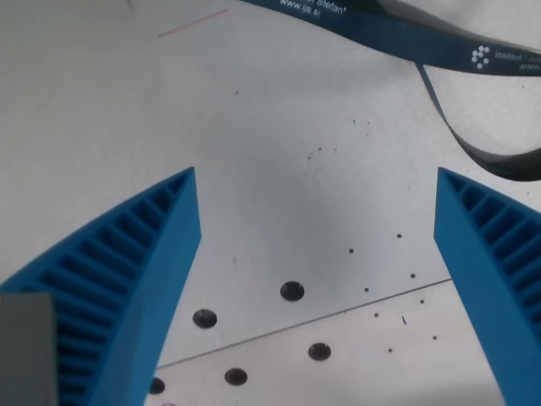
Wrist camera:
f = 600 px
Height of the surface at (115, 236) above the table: 0.265 m
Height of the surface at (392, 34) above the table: 0.020 m
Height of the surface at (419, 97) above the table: 0.000 m
